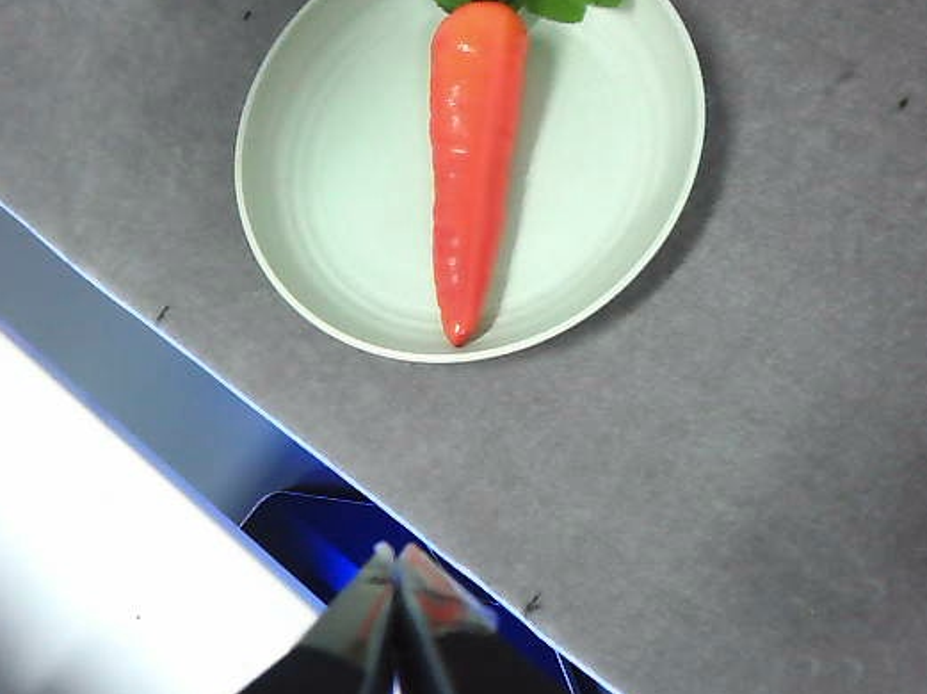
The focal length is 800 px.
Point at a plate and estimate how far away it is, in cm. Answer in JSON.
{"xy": [331, 152], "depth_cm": 37.7}
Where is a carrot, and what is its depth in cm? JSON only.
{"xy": [481, 38], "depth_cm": 32.4}
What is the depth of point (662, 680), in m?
0.30
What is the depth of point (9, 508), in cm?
39.7
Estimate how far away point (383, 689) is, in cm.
11.0
